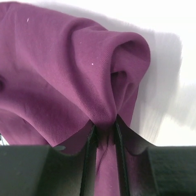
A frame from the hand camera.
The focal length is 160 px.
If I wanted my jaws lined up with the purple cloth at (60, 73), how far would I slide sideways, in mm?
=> Approximately 39mm to the left.
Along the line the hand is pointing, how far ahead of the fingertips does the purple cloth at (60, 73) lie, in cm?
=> Something like 2.3cm.
